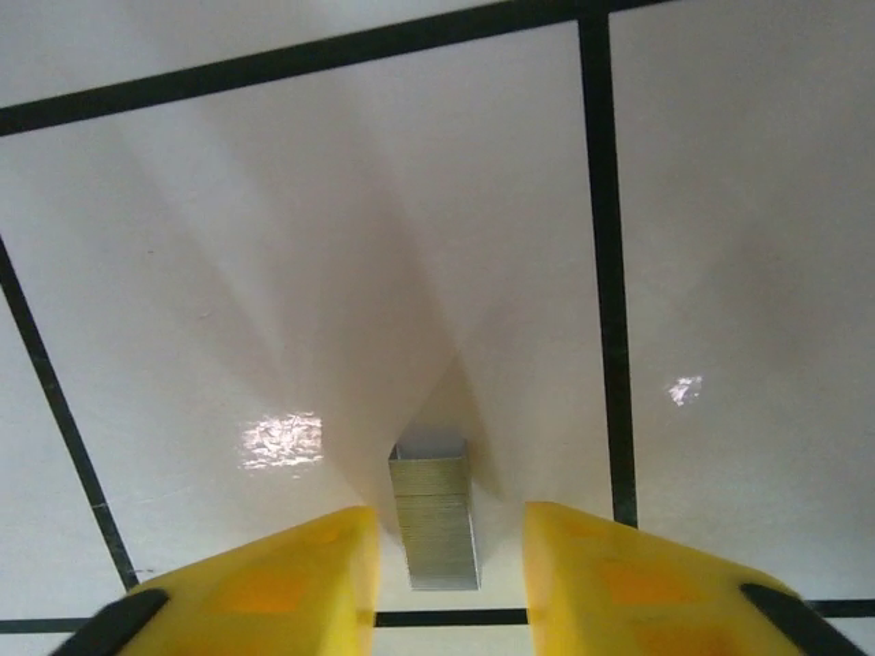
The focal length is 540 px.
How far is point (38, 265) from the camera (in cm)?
9.2
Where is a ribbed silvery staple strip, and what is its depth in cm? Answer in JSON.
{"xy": [429, 474], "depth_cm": 9.1}
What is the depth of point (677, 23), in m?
0.069
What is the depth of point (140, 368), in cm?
9.6
